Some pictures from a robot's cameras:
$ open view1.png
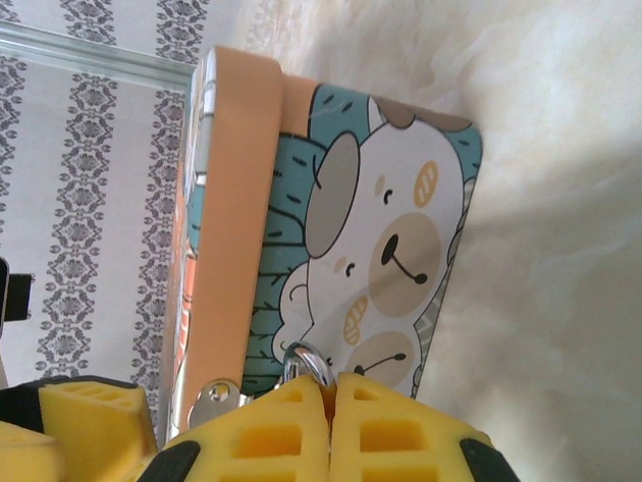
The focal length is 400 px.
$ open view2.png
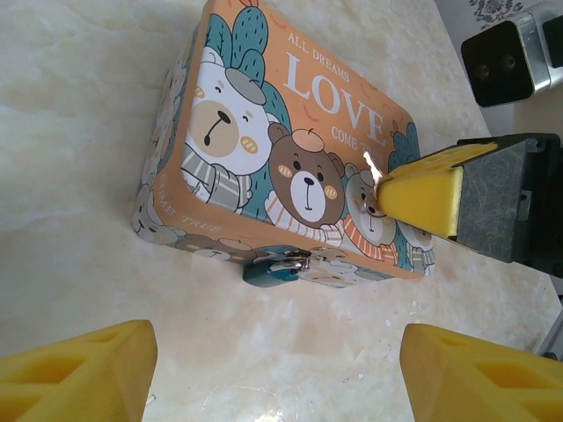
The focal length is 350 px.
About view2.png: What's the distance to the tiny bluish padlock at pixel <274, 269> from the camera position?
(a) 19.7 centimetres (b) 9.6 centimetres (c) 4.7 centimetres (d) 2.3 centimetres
(a)
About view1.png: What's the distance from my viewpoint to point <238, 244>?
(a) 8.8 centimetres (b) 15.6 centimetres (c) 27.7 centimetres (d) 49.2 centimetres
(a)
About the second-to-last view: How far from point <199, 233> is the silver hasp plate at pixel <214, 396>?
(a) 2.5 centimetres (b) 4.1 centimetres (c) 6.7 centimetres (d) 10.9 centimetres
(b)
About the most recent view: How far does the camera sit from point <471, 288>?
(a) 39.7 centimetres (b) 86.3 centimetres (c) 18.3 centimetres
(a)
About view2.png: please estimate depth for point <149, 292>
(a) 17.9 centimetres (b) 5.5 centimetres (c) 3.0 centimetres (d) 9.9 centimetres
(a)
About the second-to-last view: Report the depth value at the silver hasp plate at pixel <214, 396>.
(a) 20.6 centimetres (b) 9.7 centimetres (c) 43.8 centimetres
(b)
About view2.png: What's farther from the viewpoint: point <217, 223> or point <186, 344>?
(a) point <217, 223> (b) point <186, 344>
(b)
